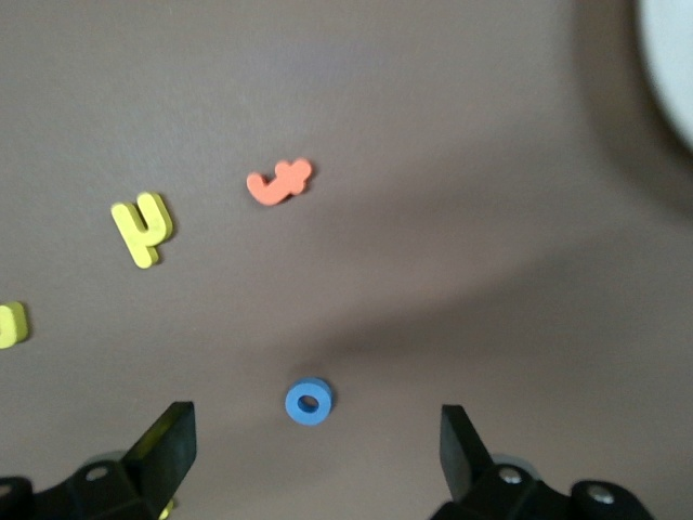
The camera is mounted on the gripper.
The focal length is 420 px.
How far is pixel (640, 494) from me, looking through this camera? ~9.3 in
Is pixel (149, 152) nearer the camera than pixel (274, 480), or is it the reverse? pixel (149, 152)
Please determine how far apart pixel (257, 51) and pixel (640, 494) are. ~12.3 in
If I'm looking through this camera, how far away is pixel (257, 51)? ~7.7 in
